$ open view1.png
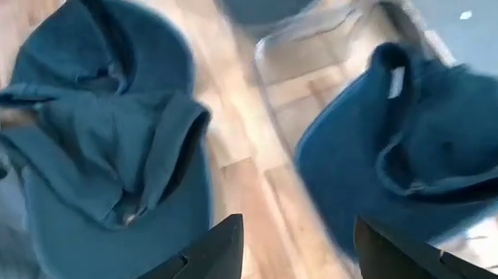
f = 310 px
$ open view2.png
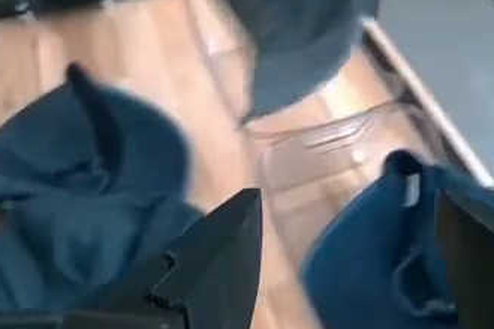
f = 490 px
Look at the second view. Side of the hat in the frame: right.
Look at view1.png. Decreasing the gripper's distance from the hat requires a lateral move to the right.
